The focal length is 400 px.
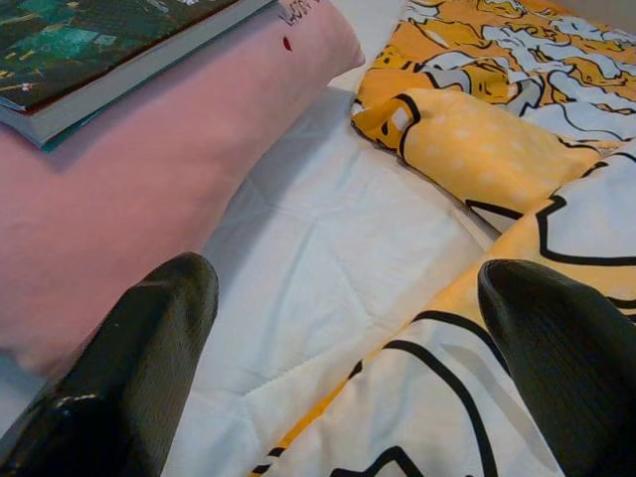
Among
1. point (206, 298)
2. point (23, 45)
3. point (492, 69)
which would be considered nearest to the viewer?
point (206, 298)

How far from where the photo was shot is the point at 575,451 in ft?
0.228

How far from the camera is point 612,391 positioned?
0.200ft

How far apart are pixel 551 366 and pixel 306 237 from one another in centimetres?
22.1

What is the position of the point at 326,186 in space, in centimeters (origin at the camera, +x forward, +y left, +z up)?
(33.4, -0.7, 4.0)

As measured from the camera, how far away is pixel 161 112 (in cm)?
18.4

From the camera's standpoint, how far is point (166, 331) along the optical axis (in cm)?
6.9

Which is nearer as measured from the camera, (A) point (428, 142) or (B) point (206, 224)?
(B) point (206, 224)

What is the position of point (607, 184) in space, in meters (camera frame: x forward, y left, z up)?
(0.263, -0.192, 0.034)

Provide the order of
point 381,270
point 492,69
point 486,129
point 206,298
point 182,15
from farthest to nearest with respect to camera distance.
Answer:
point 492,69 > point 486,129 > point 381,270 > point 182,15 > point 206,298

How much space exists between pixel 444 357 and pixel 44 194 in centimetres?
19.1

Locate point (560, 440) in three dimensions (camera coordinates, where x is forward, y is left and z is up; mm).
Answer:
(73, -45, -38)

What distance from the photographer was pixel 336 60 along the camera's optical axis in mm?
306

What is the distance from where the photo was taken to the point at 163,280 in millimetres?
81

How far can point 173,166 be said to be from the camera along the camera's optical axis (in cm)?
18.7

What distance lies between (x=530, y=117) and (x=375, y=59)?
203mm

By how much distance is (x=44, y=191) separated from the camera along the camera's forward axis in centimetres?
14.8

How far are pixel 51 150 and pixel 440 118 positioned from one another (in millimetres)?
291

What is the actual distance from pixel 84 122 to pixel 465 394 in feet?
0.683

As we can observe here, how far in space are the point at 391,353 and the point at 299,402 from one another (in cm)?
5.7

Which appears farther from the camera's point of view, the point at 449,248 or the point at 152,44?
the point at 449,248

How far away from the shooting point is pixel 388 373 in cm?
20.0

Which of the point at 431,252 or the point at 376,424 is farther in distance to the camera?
the point at 431,252
